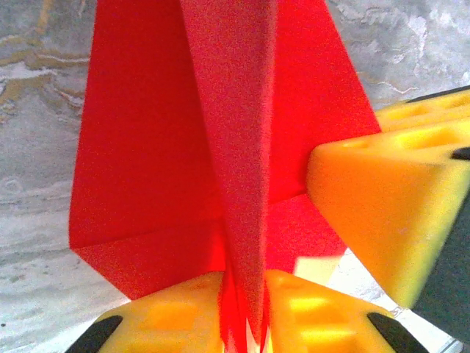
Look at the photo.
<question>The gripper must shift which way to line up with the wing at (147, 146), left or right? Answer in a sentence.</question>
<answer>To center on the wing at (147, 146), the arm must translate left.</answer>
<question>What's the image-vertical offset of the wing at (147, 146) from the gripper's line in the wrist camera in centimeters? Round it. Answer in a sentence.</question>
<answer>Seen from the wrist camera, the wing at (147, 146) sits off the gripper axis vertically, at 5 cm up.</answer>
